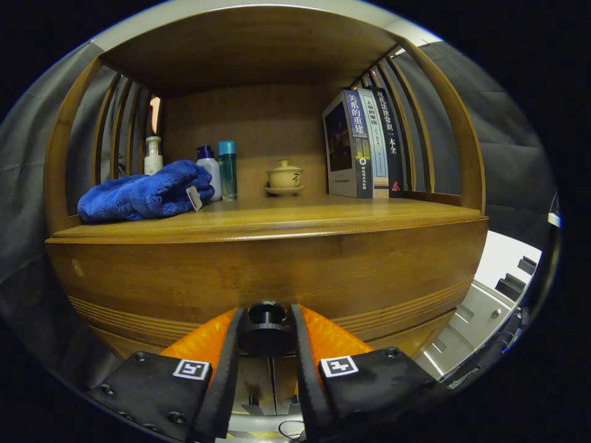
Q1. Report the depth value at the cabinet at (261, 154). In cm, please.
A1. approx. 49cm

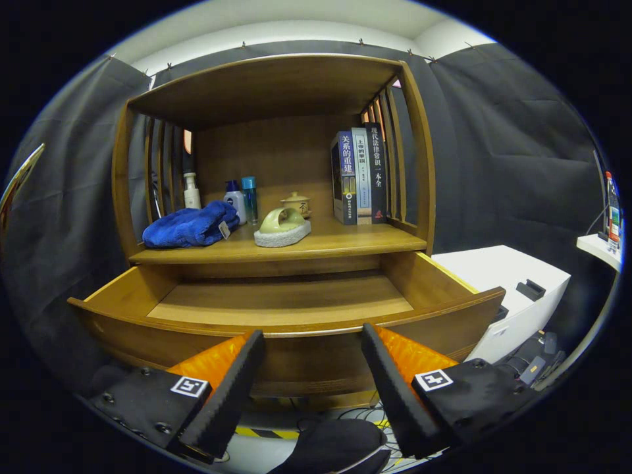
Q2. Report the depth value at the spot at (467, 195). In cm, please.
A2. approx. 95cm

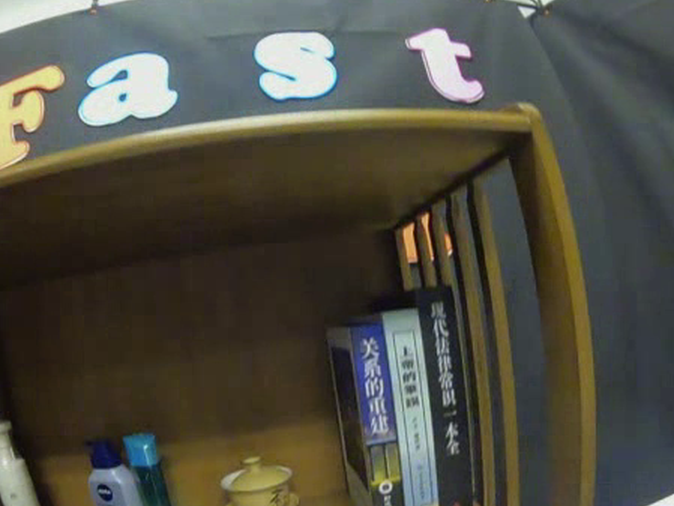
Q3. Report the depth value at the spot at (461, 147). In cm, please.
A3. approx. 36cm

